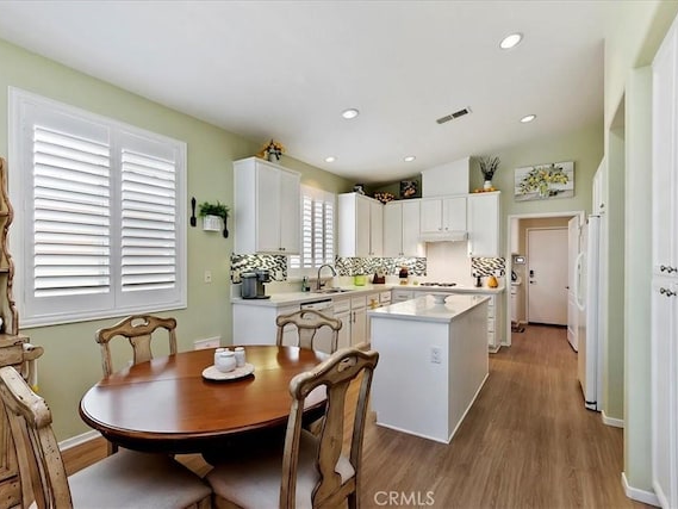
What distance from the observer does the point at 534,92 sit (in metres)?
3.80

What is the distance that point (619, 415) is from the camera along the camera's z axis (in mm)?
2941

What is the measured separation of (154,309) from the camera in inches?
121

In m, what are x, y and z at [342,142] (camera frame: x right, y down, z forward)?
(0.05, -1.39, 4.47)

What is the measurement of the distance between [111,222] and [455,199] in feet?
15.4

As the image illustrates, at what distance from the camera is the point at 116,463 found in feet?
4.84

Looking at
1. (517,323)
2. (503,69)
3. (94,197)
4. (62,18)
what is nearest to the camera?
(62,18)

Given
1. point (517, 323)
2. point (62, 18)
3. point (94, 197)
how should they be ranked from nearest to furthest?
point (62, 18) < point (94, 197) < point (517, 323)

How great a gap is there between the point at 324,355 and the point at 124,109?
249 centimetres

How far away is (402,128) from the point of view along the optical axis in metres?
4.28

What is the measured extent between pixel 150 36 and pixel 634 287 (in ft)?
10.8

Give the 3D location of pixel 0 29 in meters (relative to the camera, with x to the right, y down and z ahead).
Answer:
(-2.00, -1.33, 2.13)

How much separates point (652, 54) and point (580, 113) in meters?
3.16

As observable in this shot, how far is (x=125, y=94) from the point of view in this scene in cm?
287

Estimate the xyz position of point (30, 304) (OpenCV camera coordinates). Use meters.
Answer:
(-2.01, 0.33, 2.36)

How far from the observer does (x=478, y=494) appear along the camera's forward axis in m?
2.07

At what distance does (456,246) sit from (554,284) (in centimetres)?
289

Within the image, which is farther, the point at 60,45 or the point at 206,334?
the point at 206,334

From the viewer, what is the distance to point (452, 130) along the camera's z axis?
4.57m

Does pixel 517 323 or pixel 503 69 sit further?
pixel 517 323

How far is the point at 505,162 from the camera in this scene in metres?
5.69

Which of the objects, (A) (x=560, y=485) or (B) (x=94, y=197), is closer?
(A) (x=560, y=485)

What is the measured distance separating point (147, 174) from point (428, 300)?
277 cm
